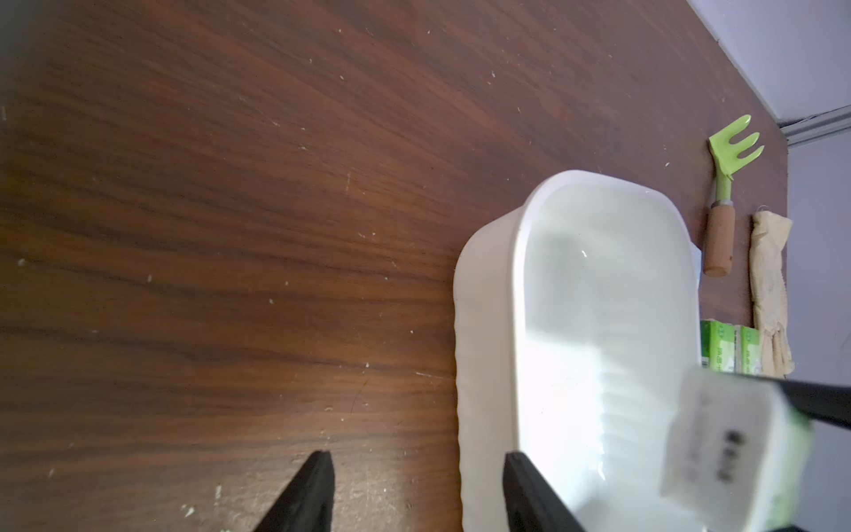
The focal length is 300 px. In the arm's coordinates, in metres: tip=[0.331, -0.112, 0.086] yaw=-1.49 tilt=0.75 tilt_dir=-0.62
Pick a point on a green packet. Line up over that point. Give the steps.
Green packet: pixel (716, 333)
Going straight down, the gripper lands at: (358, 399)
Offset right in the picture ≈ 0.368 m
Offset up in the picture ≈ 0.019 m
Picture right, in the arm's axes = (cos(yaw), sin(yaw)) = (cos(-1.49), sin(-1.49)) = (0.081, -0.997)
Picture up, in the arm's axes = (-sin(yaw), cos(yaw)) = (0.997, 0.081)
Move = offset right · picture right + offset up · picture up = 0.368 · (0.081, -0.997) + 0.019 · (0.997, 0.081) = (0.049, -0.365) m
Target = tip + move = (0.331, -0.112) + (0.049, -0.365) = (0.380, -0.477) m
Length of the move = √(0.049² + (-0.365)²) = 0.368 m
Lined up to begin with (within 0.02 m)? 0.368 ≥ 0.02, so no
